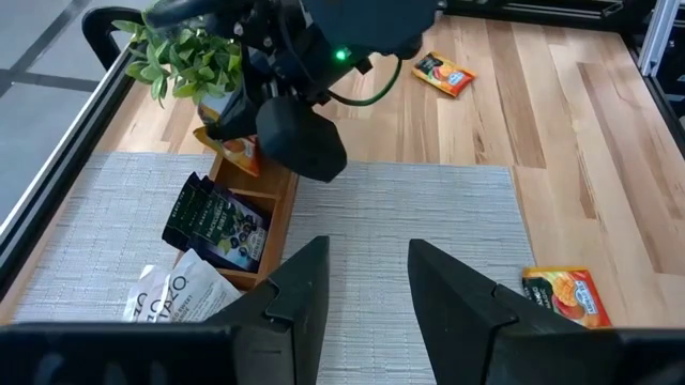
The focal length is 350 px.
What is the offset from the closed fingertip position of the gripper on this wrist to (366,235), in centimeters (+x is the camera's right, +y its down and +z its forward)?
(1.3, 2.3, 25.4)

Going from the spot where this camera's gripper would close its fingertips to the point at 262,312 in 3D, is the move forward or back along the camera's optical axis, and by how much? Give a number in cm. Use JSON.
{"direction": "back", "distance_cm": 4.8}

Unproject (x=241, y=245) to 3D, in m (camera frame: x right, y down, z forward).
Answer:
(-0.091, 0.043, 0.304)

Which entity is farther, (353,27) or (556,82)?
(556,82)

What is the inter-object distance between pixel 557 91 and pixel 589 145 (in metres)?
0.101

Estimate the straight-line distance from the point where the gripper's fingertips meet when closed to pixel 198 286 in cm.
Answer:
19.7

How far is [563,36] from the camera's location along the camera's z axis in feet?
1.859

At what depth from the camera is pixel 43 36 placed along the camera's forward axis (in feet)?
5.996

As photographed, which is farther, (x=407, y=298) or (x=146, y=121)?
(x=146, y=121)

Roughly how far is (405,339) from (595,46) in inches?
22.38

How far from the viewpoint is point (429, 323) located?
0.290 feet

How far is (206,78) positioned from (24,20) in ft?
7.858

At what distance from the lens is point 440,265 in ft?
0.278

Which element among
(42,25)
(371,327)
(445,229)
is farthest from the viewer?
(42,25)

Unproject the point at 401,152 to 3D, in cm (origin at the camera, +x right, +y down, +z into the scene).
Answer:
(7.0, -5.3, 42.5)

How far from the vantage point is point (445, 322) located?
7.9cm

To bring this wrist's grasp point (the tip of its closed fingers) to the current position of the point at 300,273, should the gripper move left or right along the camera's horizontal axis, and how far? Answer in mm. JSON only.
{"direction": "left", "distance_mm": 20}

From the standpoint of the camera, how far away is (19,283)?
32.1 cm

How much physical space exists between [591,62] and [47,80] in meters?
2.169

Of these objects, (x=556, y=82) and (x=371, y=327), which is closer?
(x=371, y=327)

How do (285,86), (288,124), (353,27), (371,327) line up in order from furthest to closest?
(371,327), (285,86), (288,124), (353,27)

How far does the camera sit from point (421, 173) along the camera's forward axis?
1.337ft

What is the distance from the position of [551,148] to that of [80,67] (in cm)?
212.1

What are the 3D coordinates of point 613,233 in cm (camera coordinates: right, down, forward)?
(29.7, 4.2, 37.8)

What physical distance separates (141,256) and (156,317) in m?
0.128

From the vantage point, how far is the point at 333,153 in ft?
0.774

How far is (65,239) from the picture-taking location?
34.6 centimetres
